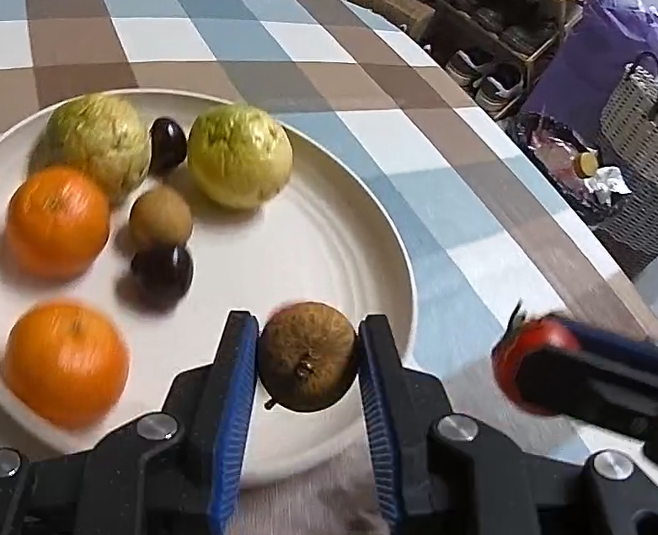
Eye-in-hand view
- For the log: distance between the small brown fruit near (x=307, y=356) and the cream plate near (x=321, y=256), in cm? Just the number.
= 16.6
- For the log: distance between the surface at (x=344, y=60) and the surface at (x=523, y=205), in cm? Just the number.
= 20.9
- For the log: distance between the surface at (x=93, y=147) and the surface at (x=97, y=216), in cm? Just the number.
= 3.5
